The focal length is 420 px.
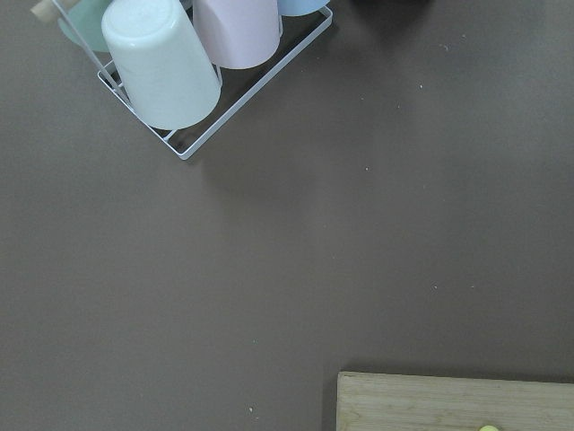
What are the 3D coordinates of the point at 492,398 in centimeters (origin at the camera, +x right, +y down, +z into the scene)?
(17.7, 15.6, 35.9)

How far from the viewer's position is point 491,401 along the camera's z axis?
14.10 inches

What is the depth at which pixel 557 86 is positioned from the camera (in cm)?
40.2

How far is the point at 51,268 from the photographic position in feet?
1.253

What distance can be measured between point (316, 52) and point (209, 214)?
0.190 metres

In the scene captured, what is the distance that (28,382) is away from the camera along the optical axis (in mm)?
364

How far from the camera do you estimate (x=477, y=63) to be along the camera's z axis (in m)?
0.407

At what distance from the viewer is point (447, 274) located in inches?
14.80

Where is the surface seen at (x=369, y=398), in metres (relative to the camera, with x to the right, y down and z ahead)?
(0.070, 0.152, 0.353)

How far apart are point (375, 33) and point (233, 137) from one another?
175 mm

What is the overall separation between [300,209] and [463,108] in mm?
185

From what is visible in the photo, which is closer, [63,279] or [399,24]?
[63,279]

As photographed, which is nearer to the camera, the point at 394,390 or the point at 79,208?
the point at 394,390

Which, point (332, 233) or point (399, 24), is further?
point (399, 24)

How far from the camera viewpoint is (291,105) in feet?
1.326

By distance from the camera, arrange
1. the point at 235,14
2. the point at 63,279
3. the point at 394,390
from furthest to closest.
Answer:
the point at 63,279 > the point at 394,390 > the point at 235,14

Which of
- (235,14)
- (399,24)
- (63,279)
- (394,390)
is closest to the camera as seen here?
(235,14)

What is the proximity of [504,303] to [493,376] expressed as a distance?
6.4 centimetres

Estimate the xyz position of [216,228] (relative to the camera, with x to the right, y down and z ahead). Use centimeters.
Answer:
(-6.5, 1.0, 38.6)

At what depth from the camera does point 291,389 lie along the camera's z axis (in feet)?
1.185

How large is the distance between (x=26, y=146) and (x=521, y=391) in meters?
0.509

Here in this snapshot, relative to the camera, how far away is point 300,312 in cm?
37.2

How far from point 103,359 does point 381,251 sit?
26.5 cm
